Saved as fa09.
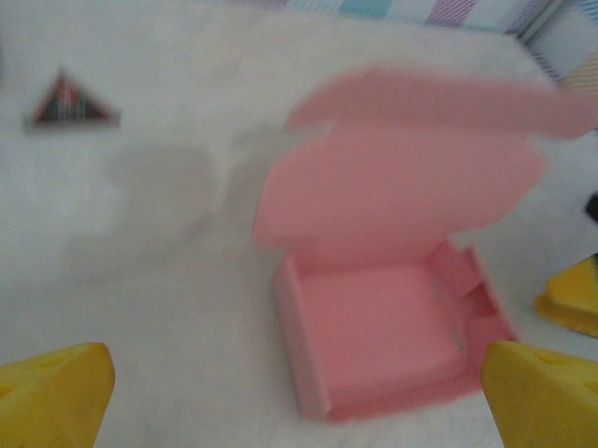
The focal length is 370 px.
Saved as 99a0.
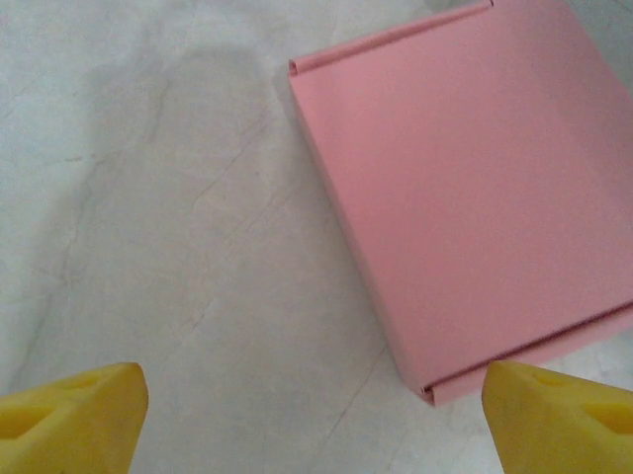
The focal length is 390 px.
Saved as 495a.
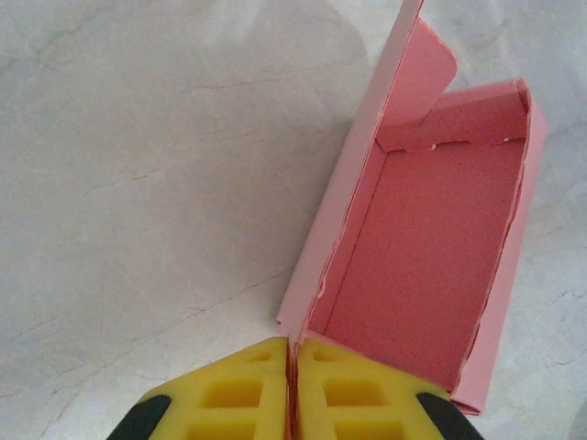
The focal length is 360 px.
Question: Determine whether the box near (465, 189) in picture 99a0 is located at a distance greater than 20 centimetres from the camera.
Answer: No

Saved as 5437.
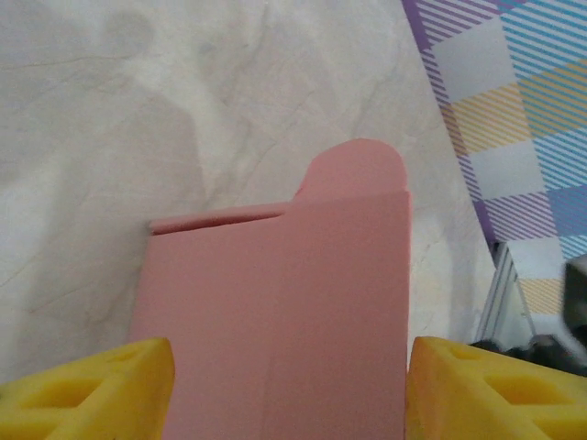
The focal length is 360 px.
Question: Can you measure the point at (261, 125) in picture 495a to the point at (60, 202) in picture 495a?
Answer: 11.9 centimetres

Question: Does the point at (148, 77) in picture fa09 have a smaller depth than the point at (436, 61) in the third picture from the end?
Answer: No

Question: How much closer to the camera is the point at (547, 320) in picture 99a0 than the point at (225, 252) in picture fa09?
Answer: 14.0 centimetres

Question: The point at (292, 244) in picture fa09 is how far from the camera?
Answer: 23.2 centimetres

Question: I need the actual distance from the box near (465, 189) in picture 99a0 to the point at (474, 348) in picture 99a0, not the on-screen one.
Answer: 6.2 centimetres

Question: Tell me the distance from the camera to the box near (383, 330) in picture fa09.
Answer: 29.2 centimetres

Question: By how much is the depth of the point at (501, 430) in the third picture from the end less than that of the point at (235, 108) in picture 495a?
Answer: 13.3 centimetres

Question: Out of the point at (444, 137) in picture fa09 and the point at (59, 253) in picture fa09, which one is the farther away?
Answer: The point at (59, 253) in picture fa09

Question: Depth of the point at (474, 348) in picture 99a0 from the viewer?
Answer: 14.1 centimetres

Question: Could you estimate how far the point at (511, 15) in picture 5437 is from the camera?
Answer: 44.2 centimetres

